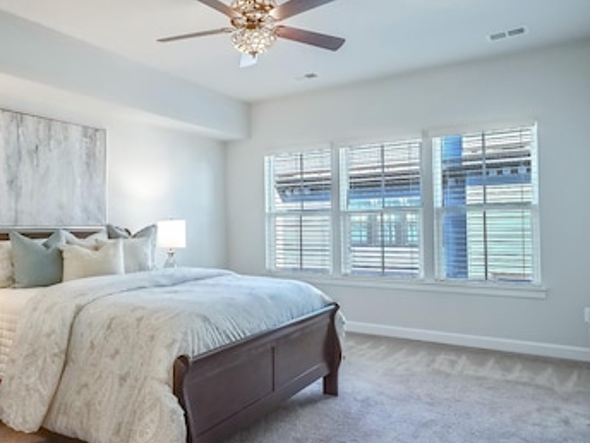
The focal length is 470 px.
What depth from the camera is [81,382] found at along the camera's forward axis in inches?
92.3

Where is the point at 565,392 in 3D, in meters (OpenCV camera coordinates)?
(1.92, 1.23, 3.74)

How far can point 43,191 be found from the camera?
3944 millimetres

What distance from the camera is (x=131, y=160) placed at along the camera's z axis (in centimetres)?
494

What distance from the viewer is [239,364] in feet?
8.29

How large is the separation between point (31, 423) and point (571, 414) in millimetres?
3297

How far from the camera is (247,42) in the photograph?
2.86 metres

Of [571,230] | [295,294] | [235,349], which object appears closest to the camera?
[235,349]

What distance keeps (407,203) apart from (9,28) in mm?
4057

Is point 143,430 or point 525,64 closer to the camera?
point 143,430

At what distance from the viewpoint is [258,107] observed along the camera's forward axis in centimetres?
615

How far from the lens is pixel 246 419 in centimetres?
258

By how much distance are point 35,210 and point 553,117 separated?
4.69 m

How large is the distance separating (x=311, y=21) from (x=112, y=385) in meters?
2.94

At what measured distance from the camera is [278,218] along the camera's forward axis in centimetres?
614

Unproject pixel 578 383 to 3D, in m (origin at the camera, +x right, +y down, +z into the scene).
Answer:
(2.12, 1.23, 3.93)

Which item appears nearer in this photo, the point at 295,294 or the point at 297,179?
the point at 295,294

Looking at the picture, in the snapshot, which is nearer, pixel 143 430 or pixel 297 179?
pixel 143 430

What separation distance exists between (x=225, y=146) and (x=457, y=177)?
116 inches

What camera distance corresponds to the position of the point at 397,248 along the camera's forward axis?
537cm

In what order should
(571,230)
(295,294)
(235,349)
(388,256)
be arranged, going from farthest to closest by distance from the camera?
1. (388,256)
2. (571,230)
3. (295,294)
4. (235,349)

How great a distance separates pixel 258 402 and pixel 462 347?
2899 mm

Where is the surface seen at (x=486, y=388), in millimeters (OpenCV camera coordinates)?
(1394, 1247, 3774)
